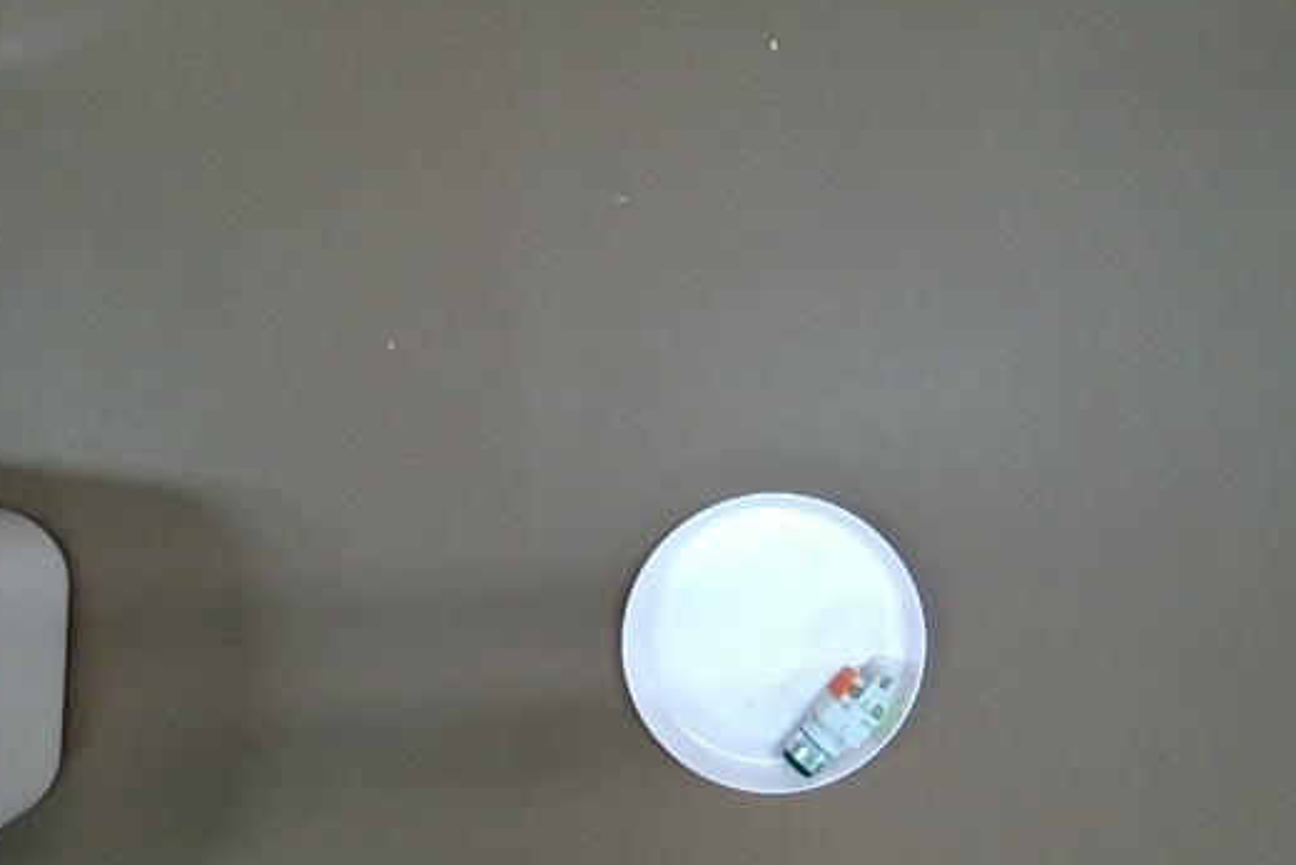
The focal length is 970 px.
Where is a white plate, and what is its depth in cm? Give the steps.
Location: (771, 592)
Edge pixels: (624, 643), (925, 643)
Apparent size = 925 - 624 = 301 px
Actual size ~ 18.4 cm
Distance from the camera = focal length * actual size / apparent size = 970 * 18.4 / 301 = 59.3 cm
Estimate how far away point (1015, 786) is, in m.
0.609
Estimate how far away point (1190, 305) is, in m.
0.584
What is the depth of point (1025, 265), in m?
0.584
